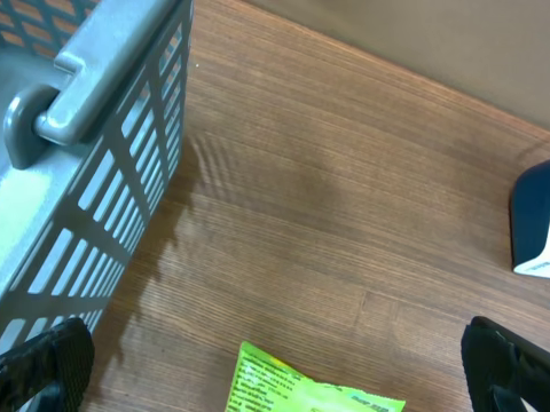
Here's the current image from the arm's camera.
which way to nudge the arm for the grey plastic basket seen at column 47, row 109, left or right Left, as far as I can tell.
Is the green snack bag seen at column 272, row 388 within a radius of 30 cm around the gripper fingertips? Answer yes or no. Yes.
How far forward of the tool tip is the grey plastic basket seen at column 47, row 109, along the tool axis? 1.9 in in the pointing direction.
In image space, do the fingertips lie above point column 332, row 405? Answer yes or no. Yes.
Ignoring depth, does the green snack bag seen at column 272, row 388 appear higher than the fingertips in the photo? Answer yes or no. No.
